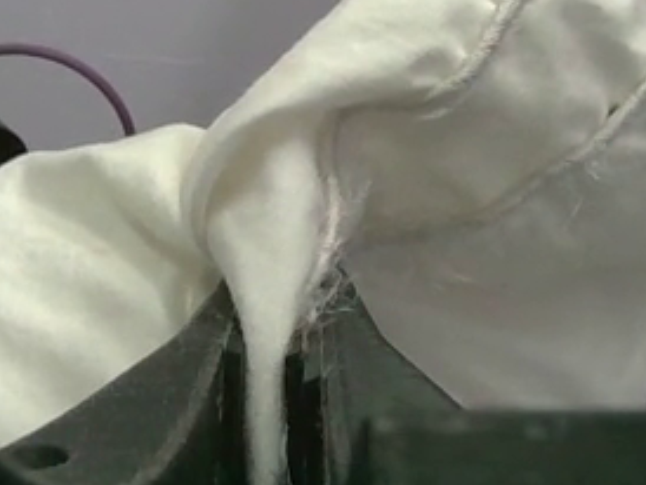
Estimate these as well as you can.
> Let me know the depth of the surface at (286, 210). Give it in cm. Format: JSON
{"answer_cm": 11.5}
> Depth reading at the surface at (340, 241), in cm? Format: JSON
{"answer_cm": 11.9}
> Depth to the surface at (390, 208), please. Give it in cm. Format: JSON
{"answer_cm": 12.6}
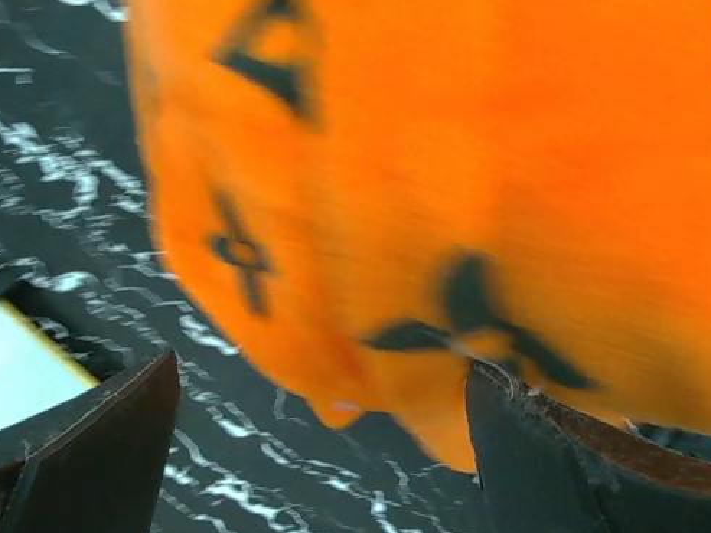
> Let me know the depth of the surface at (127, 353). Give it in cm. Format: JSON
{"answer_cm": 46.9}
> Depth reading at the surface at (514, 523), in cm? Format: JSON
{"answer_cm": 10.8}
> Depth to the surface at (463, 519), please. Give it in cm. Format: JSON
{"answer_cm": 47.1}
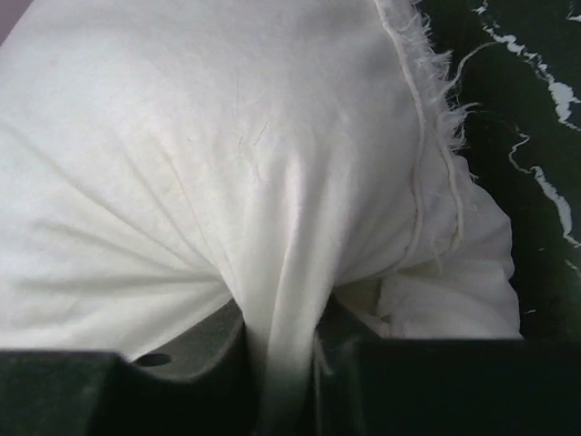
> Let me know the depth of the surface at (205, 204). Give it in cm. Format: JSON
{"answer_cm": 12.7}
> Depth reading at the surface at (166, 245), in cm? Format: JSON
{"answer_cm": 13.9}
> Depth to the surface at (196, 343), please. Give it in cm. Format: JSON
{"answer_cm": 8.9}
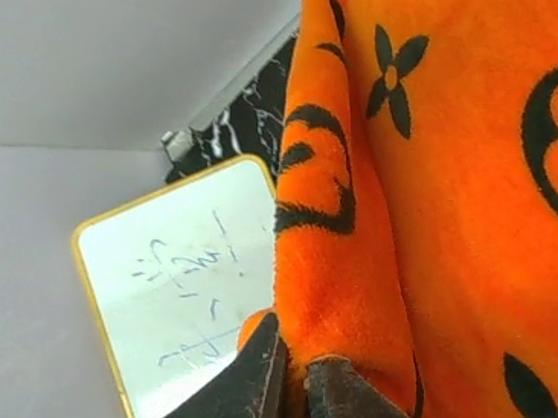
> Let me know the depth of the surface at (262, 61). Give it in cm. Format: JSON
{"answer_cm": 62.7}
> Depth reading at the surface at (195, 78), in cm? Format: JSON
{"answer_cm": 65.2}
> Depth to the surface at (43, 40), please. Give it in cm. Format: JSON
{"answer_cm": 51.6}
